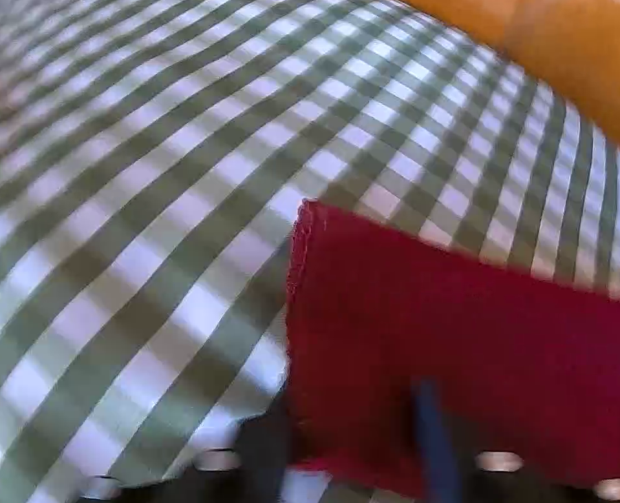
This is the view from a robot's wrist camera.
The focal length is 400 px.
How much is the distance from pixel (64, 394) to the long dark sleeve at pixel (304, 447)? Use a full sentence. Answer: I can't tell, because I don't see any long dark sleeve.
Point to a green checked sheet. Answer: (100, 182)
